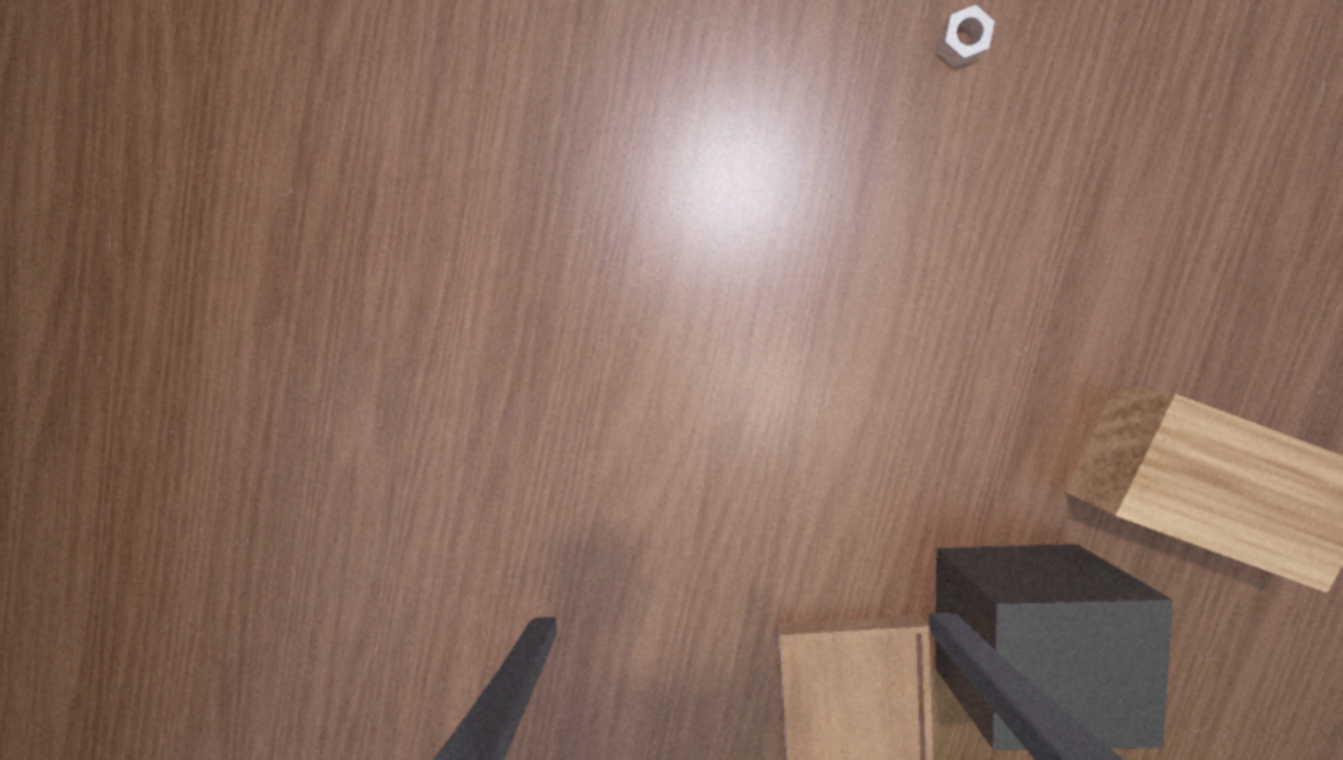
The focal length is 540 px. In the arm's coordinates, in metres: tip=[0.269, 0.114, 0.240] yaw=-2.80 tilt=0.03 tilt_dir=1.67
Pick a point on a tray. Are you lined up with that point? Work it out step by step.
Tray: pixel (856, 689)
Spot straight below the gripper: (708, 433)
Error right in the picture ≈ 0.077 m
Error up in the picture ≈ -0.140 m
Picture right, in the arm's axes = (cos(yaw), sin(yaw)) = (cos(-2.80), sin(-2.80)) = (-0.942, -0.335)
Picture up, in the arm's axes = (-sin(yaw), cos(yaw)) = (0.335, -0.942)
Move = error right * picture right + error up * picture up = 0.077 * (-0.942, -0.335) + (-0.140) * (0.335, -0.942) = (-0.119, 0.106) m
Goal = tip + move = (0.269, 0.114) + (-0.119, 0.106) = (0.150, 0.220) m
Length of the move = sqrt((-0.119)^2 + 0.106^2) = 0.159 m
Lined up (within 0.02 m)? 0.159 >= 0.02, so no
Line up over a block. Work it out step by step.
Block: pixel (1217, 483)
Spot straight below the gripper: (708, 433)
Error right in the picture ≈ 0.224 m
Error up in the picture ≈ -0.019 m
Picture right, in the arm's axes = (cos(yaw), sin(yaw)) = (cos(-2.80), sin(-2.80)) = (-0.942, -0.335)
Picture up, in the arm's axes = (-sin(yaw), cos(yaw)) = (0.335, -0.942)
Move = error right * picture right + error up * picture up = 0.224 * (-0.942, -0.335) + (-0.019) * (0.335, -0.942) = (-0.217, -0.057) m
Goal = tip + move = (0.269, 0.114) + (-0.217, -0.057) = (0.052, 0.057) m
Length of the move = sqrt((-0.217)^2 + (-0.057)^2) = 0.224 m
Lined up to begin with (within 0.02 m)? 0.224 >= 0.02, so no
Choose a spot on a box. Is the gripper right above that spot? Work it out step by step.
Box: pixel (1061, 637)
Spot straight below the gripper: (708, 433)
Error right in the picture ≈ 0.144 m
Error up in the picture ≈ -0.077 m
Picture right, in the arm's axes = (cos(yaw), sin(yaw)) = (cos(-2.80), sin(-2.80)) = (-0.942, -0.335)
Picture up, in the arm's axes = (-sin(yaw), cos(yaw)) = (0.335, -0.942)
Move = error right * picture right + error up * picture up = 0.144 * (-0.942, -0.335) + (-0.077) * (0.335, -0.942) = (-0.161, 0.024) m
Goal = tip + move = (0.269, 0.114) + (-0.161, 0.024) = (0.108, 0.138) m
Length of the move = sqrt((-0.161)^2 + 0.024^2) = 0.163 m
Lined up (within 0.02 m)? 0.163 >= 0.02, so no
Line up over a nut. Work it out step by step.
Nut: pixel (973, 27)
Spot straight below the gripper: (708, 433)
Error right in the picture ≈ 0.124 m
Error up in the picture ≈ 0.188 m
Picture right, in the arm's axes = (cos(yaw), sin(yaw)) = (cos(-2.80), sin(-2.80)) = (-0.942, -0.335)
Picture up, in the arm's axes = (-sin(yaw), cos(yaw)) = (0.335, -0.942)
Move = error right * picture right + error up * picture up = 0.124 * (-0.942, -0.335) + 0.188 * (0.335, -0.942) = (-0.054, -0.219) m
Goal = tip + move = (0.269, 0.114) + (-0.054, -0.219) = (0.215, -0.105) m
Length of the move = sqrt((-0.054)^2 + (-0.219)^2) = 0.226 m
Lined up to begin with (within 0.02 m)? 0.226 >= 0.02, so no
